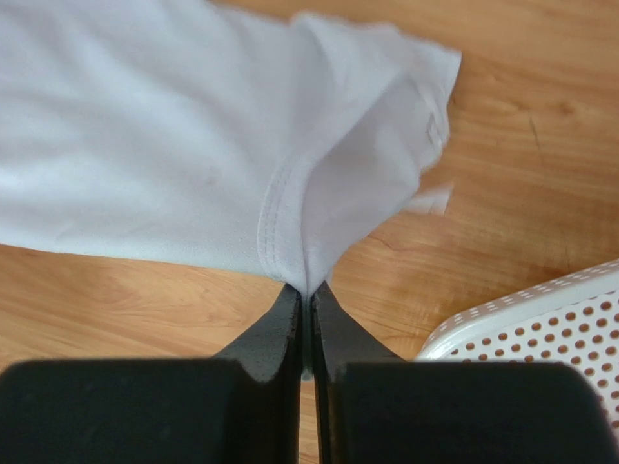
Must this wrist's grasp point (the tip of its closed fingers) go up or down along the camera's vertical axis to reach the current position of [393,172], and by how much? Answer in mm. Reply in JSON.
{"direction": "up", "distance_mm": 57}

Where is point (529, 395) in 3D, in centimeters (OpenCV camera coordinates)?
(1.7, 1.2, 3.1)

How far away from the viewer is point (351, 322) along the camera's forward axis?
3.88 inches

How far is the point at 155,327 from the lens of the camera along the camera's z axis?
13.22 inches

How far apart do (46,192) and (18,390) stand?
1.070 feet

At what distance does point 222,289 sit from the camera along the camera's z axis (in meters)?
0.325

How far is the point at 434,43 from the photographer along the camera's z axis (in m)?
0.285

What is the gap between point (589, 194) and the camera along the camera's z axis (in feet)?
0.927

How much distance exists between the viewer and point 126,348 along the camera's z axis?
13.44 inches

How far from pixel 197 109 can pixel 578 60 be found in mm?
262

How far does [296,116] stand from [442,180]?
112mm

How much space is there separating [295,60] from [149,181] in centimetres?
13.4

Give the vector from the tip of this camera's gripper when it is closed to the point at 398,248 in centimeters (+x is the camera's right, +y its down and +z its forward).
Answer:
(6.5, -0.5, 15.4)

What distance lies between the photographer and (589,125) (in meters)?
0.278

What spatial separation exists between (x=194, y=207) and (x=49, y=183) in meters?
0.112

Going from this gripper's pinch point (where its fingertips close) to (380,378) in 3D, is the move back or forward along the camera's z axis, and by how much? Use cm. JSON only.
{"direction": "back", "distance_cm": 11.7}

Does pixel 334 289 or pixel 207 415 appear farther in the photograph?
pixel 334 289

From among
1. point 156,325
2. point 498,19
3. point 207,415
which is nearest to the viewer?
point 207,415

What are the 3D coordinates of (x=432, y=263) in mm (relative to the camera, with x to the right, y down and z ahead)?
(90, 23, 302)

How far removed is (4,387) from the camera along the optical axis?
1.29 inches

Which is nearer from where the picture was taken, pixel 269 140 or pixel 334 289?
pixel 269 140

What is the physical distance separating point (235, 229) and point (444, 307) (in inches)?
6.36

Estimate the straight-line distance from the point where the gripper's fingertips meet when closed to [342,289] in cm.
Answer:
16.6

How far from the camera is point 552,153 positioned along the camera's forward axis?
0.928 feet

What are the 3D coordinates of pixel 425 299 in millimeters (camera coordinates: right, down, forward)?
(85, 49, 305)

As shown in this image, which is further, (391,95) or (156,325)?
(156,325)

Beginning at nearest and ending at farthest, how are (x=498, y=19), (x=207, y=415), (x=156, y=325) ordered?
(x=207, y=415) < (x=498, y=19) < (x=156, y=325)
